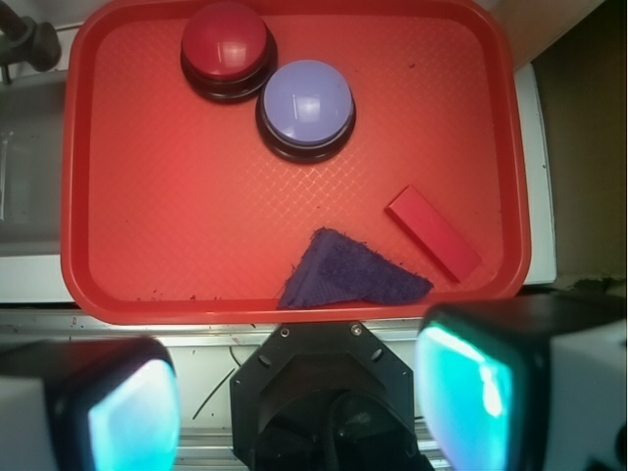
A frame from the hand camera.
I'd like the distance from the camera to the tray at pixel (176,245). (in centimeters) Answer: 29
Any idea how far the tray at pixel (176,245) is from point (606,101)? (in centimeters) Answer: 38
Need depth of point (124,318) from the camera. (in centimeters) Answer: 28
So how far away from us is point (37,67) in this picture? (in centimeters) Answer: 30
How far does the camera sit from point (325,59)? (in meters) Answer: 0.29
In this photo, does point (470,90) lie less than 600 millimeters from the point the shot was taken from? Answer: Yep.
